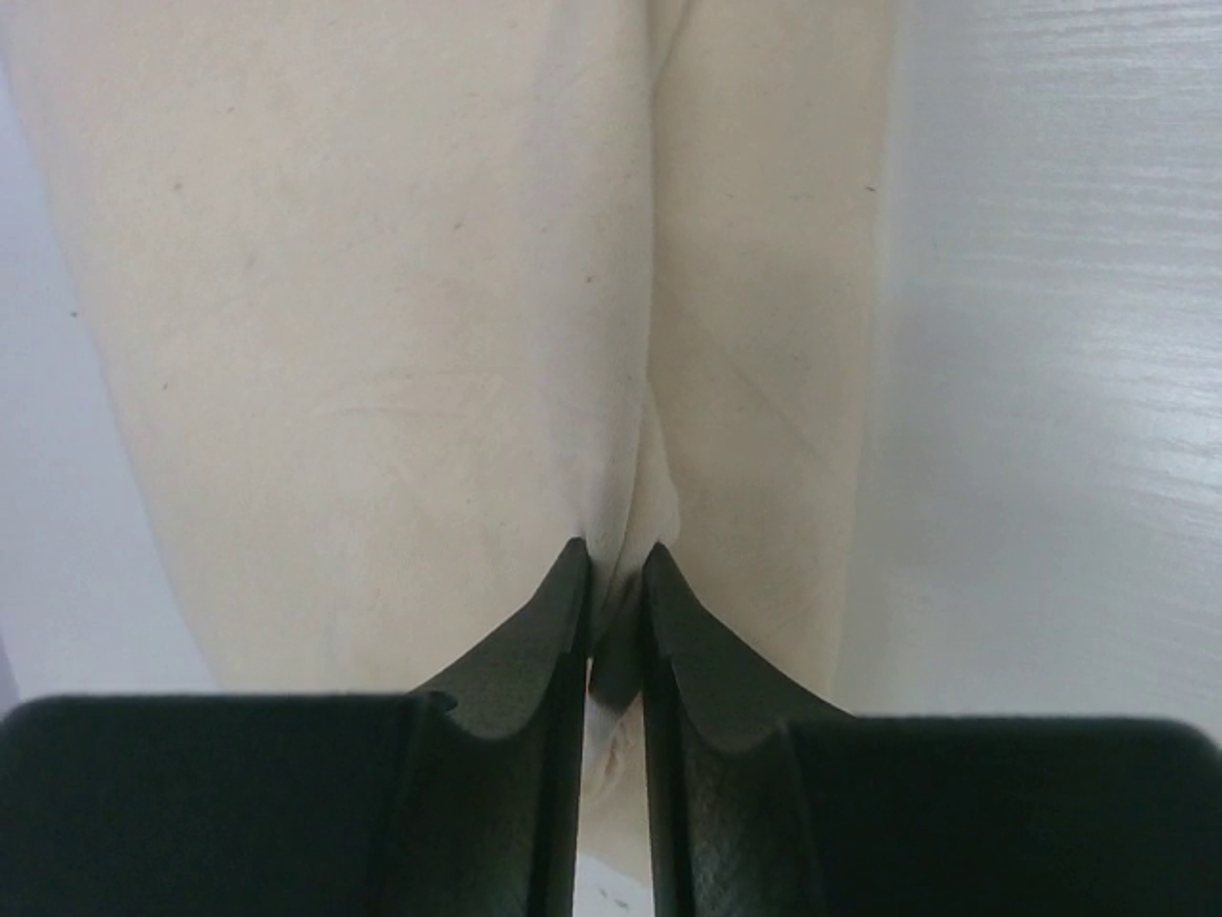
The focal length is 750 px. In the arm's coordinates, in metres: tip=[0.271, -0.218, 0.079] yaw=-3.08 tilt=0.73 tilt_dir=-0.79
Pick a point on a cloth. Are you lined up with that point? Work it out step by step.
Cloth: at (461, 287)
Where the gripper would land if it went straight down: (618, 566)
Error right in the image ≈ -0.086 m
Error up in the image ≈ 0.045 m
Image right, in the arm's axes = (cos(yaw), sin(yaw)) = (cos(-3.08), sin(-3.08)) = (-0.998, -0.062)
Image up, in the arm's axes = (-sin(yaw), cos(yaw)) = (0.062, -0.998)
Move = error right × image right + error up × image up = -0.086 × (-0.998, -0.062) + 0.045 × (0.062, -0.998) = (0.089, -0.040) m
New position = tip + move = (0.271, -0.218) + (0.089, -0.040) = (0.360, -0.258) m
Length of the move = √(0.089² + (-0.040)²) = 0.098 m
Lined up (within 0.02 m)? 0.098 ≥ 0.02, so no
